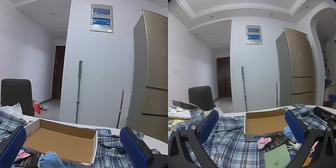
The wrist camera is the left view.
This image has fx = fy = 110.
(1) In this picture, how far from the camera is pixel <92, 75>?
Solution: Close to 1.47 metres.
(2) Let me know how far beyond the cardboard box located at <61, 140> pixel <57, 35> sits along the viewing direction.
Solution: Estimated 3.48 metres.
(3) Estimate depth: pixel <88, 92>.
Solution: Somewhere near 1.47 metres.
